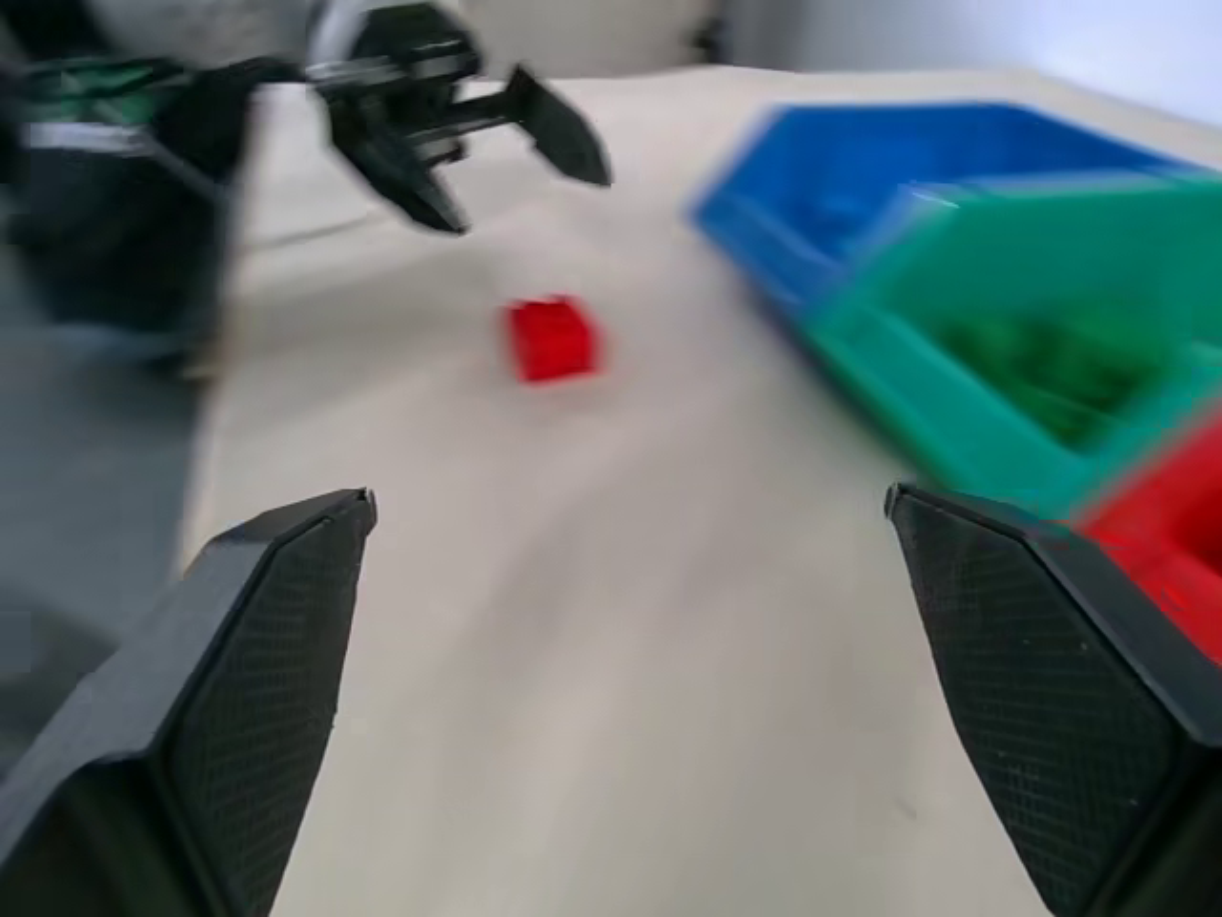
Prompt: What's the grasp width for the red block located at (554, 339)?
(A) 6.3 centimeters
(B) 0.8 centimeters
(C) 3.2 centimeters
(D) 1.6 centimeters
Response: (C)

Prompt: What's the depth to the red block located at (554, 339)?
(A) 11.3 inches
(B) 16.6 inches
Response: (A)

